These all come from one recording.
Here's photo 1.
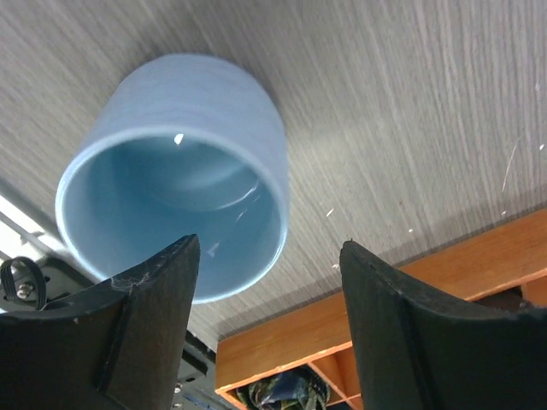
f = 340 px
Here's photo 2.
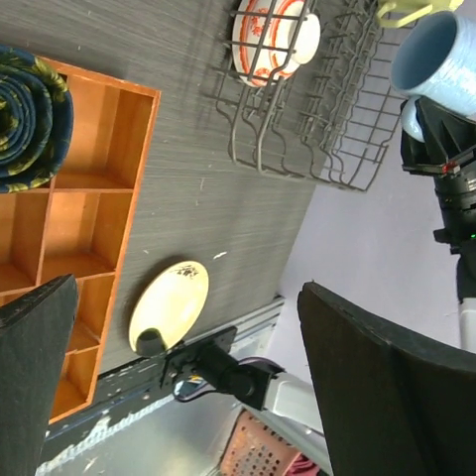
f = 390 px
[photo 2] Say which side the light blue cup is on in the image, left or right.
Right
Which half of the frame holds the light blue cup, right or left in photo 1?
Left
